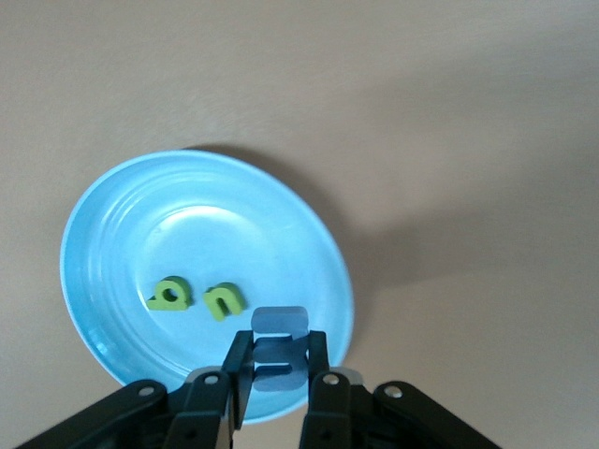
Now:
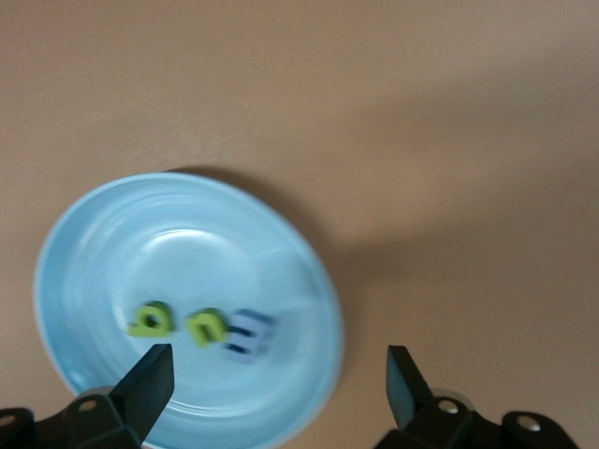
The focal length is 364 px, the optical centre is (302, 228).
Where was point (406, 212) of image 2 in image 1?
[420, 189]
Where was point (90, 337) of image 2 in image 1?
[112, 310]
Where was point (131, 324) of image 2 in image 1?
[151, 297]
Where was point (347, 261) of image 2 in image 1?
[361, 237]
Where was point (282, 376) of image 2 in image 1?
hidden
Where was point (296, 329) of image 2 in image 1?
[310, 304]
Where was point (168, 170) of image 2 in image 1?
[185, 148]
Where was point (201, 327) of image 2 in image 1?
[219, 301]
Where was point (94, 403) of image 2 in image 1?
on the gripper
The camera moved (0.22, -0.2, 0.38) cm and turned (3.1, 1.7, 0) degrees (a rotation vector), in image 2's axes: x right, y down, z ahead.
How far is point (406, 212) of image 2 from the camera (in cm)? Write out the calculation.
Same point in image 1: (420, 189)
Lens distortion: small
Corrected for the turn = (420, 189) rotated by (-3.1, -1.7, 0) degrees = (408, 209)
Disparity in y = 209 - 212 = -3 px, too small to triangulate
Depth ~ 21.8 cm
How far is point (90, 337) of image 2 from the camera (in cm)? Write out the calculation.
Same point in image 1: (112, 310)
Lens distortion: small
Corrected for the turn = (112, 310) rotated by (-3.1, -1.7, 0) degrees = (95, 332)
Disparity in x = 95 - 90 = 5 px, too small to triangulate
Depth ~ 25.9 cm
